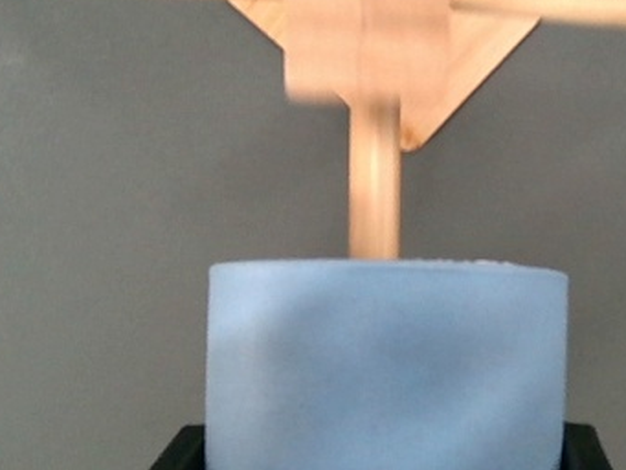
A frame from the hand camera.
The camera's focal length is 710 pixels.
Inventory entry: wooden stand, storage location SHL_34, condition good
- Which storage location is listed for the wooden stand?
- SHL_34
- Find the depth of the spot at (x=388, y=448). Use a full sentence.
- The distance from the camera to the spot at (x=388, y=448) comes out to 0.114 m.
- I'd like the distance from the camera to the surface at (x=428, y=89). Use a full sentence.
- The surface at (x=428, y=89) appears at a camera distance of 0.106 m.
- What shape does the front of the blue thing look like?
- Roughly rectangular, with rounded top corners
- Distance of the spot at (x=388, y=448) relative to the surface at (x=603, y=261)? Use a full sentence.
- Taking depth into account, the surface at (x=603, y=261) and the spot at (x=388, y=448) are 0.402 m apart.
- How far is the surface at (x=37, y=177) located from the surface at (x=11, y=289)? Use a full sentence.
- The distance of the surface at (x=37, y=177) from the surface at (x=11, y=289) is about 0.086 m.
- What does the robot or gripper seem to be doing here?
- Possibly handling a light blue object near a wooden structure
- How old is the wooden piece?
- Can't tell from the photo
